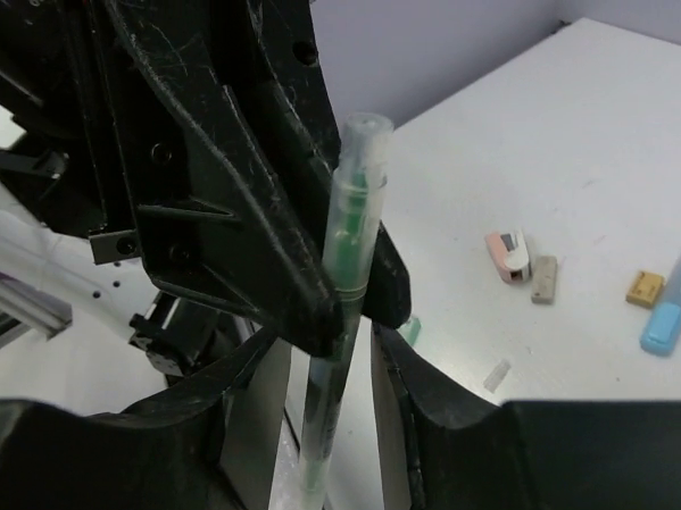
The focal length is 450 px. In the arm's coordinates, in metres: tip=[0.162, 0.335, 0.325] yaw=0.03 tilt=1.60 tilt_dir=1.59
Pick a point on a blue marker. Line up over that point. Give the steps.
Blue marker: at (669, 318)
Spot straight below the gripper: (328, 326)
Error right in the image ≈ 0.201 m
Error up in the image ≈ 0.144 m
Image right, in the arm's axes = (cos(yaw), sin(yaw)) = (cos(0.03), sin(0.03)) = (1.000, 0.030)
Image up, in the arm's axes = (-sin(yaw), cos(yaw)) = (-0.030, 1.000)
Move = error right × image right + error up × image up = 0.201 × (1.000, 0.030) + 0.144 × (-0.030, 1.000) = (0.197, 0.150) m
Target = tip + move = (0.162, 0.335) + (0.197, 0.150) = (0.359, 0.485) m
Length of the move = √(0.197² + 0.150²) = 0.248 m
Lined up before moving (within 0.02 m)? 0.248 ≥ 0.02, so no
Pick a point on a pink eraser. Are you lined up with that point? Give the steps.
Pink eraser: at (507, 252)
Spot straight below the gripper: (328, 326)
Error right in the image ≈ 0.088 m
Error up in the image ≈ 0.249 m
Image right, in the arm's axes = (cos(yaw), sin(yaw)) = (cos(0.03), sin(0.03)) = (1.000, 0.030)
Image up, in the arm's axes = (-sin(yaw), cos(yaw)) = (-0.030, 1.000)
Move = error right × image right + error up × image up = 0.088 × (1.000, 0.030) + 0.249 × (-0.030, 1.000) = (0.081, 0.252) m
Target = tip + move = (0.162, 0.335) + (0.081, 0.252) = (0.243, 0.587) m
Length of the move = √(0.081² + 0.252²) = 0.265 m
Lined up (within 0.02 m)? 0.265 ≥ 0.02, so no
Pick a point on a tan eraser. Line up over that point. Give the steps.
Tan eraser: at (545, 278)
Spot straight below the gripper: (328, 326)
Error right in the image ≈ 0.117 m
Error up in the image ≈ 0.216 m
Image right, in the arm's axes = (cos(yaw), sin(yaw)) = (cos(0.03), sin(0.03)) = (1.000, 0.030)
Image up, in the arm's axes = (-sin(yaw), cos(yaw)) = (-0.030, 1.000)
Move = error right × image right + error up × image up = 0.117 × (1.000, 0.030) + 0.216 × (-0.030, 1.000) = (0.111, 0.220) m
Target = tip + move = (0.162, 0.335) + (0.111, 0.220) = (0.273, 0.555) m
Length of the move = √(0.111² + 0.220²) = 0.246 m
Lined up before moving (within 0.02 m)? 0.246 ≥ 0.02, so no
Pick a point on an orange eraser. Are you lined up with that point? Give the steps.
Orange eraser: at (646, 287)
Spot straight below the gripper: (328, 326)
Error right in the image ≈ 0.199 m
Error up in the image ≈ 0.181 m
Image right, in the arm's axes = (cos(yaw), sin(yaw)) = (cos(0.03), sin(0.03)) = (1.000, 0.030)
Image up, in the arm's axes = (-sin(yaw), cos(yaw)) = (-0.030, 1.000)
Move = error right × image right + error up × image up = 0.199 × (1.000, 0.030) + 0.181 × (-0.030, 1.000) = (0.194, 0.187) m
Target = tip + move = (0.162, 0.335) + (0.194, 0.187) = (0.356, 0.522) m
Length of the move = √(0.194² + 0.187²) = 0.269 m
Lined up (within 0.02 m)? 0.269 ≥ 0.02, so no
